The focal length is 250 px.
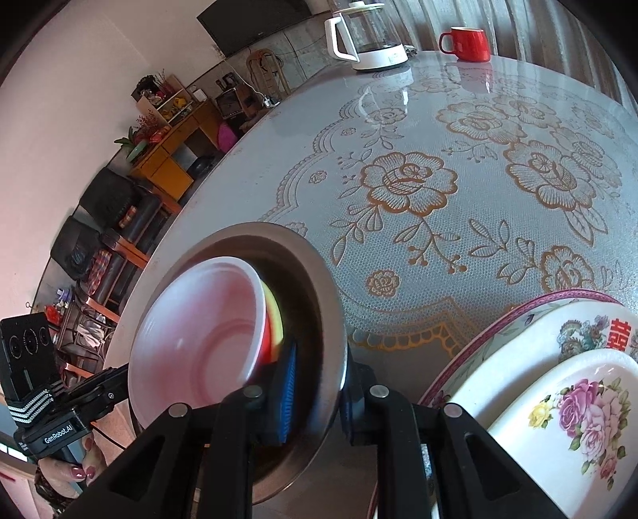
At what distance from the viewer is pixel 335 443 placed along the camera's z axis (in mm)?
119

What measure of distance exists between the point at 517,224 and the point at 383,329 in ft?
0.425

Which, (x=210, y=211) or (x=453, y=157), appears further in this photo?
(x=210, y=211)

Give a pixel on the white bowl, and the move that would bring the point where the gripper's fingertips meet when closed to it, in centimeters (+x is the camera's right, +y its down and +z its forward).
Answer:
(199,331), offset (-8.3, 0.1, 3.0)

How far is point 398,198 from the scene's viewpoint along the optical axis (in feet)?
0.608

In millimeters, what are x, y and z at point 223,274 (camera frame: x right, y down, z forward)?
(-54, -3, 140)

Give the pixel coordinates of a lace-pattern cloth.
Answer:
(458,179)

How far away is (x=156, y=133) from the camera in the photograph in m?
1.917

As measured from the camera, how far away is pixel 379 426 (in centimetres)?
6.5

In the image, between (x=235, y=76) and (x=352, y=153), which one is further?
(x=235, y=76)

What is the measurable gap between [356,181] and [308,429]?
205mm

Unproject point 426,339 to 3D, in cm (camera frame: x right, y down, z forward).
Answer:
(6.5, 3.5, 12.8)

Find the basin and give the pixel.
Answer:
(330, 319)

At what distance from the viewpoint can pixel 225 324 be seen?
153 millimetres

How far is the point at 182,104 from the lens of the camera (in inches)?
82.21

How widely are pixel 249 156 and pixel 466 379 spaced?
392 millimetres

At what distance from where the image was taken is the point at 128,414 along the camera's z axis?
0.641 feet

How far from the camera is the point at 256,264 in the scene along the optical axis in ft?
0.473

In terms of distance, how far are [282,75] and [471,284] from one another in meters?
2.281

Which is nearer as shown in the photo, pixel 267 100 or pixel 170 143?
pixel 267 100
